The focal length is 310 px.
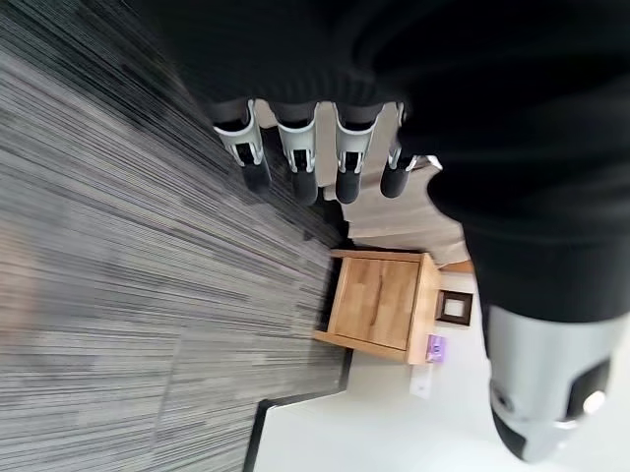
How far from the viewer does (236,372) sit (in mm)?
884

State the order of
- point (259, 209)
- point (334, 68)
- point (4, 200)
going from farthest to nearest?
point (259, 209), point (4, 200), point (334, 68)

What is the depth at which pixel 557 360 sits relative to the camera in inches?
2.97

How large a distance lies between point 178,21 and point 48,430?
28.90 inches

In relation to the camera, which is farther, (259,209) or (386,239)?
(386,239)

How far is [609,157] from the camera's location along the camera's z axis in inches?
1.95

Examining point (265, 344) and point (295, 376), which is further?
point (295, 376)

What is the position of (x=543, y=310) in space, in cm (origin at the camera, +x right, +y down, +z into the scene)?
(5.0, 1.3, 6.9)

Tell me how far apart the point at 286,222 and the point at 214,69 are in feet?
3.04

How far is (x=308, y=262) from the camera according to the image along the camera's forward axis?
3.644 feet

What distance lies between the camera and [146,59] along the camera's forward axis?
1.962ft

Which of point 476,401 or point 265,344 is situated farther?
point 476,401

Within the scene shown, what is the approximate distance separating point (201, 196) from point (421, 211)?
552mm

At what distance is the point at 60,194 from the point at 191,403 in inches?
21.61

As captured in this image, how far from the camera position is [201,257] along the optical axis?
74.7 cm

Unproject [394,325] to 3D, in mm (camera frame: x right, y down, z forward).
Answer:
(247, 247, 1051)

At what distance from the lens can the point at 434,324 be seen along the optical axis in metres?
1.25

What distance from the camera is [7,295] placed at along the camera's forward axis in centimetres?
47.0

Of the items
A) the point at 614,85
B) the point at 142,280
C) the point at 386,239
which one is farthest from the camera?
the point at 386,239

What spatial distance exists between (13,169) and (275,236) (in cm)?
59.3

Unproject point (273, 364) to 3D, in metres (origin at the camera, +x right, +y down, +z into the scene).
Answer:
(-0.159, 0.363, 1.008)

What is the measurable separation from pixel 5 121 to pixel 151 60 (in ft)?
0.90

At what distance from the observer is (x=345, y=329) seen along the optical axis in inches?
44.22
